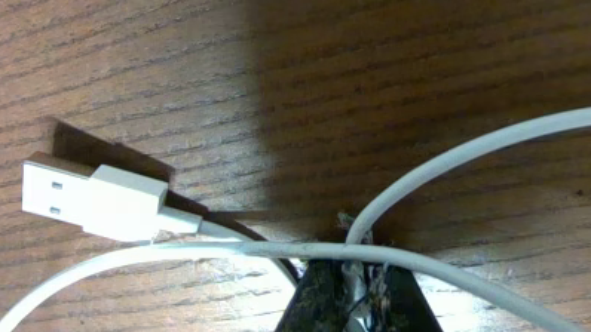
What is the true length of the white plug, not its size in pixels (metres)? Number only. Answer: 0.036
